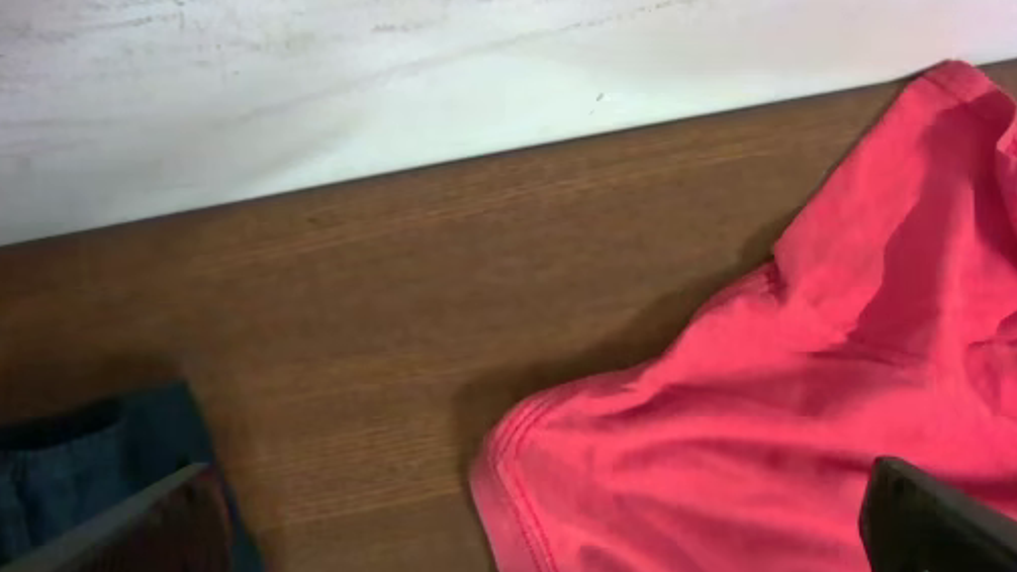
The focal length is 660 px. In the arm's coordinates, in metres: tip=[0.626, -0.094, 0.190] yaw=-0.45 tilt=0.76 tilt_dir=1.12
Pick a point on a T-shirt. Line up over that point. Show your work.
T-shirt: pixel (955, 332)
Spot straight below the gripper: (542, 478)
Offset right in the picture ≈ 0.179 m
Offset up in the picture ≈ 0.062 m
Picture right, in the arm's axes = (cos(yaw), sin(yaw)) = (cos(-0.45), sin(-0.45)) = (0.900, -0.435)
Picture up, in the arm's axes = (-sin(yaw), cos(yaw)) = (0.435, 0.900)
Move = offset right × picture right + offset up × picture up = 0.179 × (0.900, -0.435) + 0.062 × (0.435, 0.900) = (0.188, -0.022) m
Goal = tip + move = (0.626, -0.094) + (0.188, -0.022) = (0.814, -0.116) m
Length of the move = √(0.188² + (-0.022)²) = 0.189 m
Lined up already (within 0.02 m)? 0.189 ≥ 0.02, so no
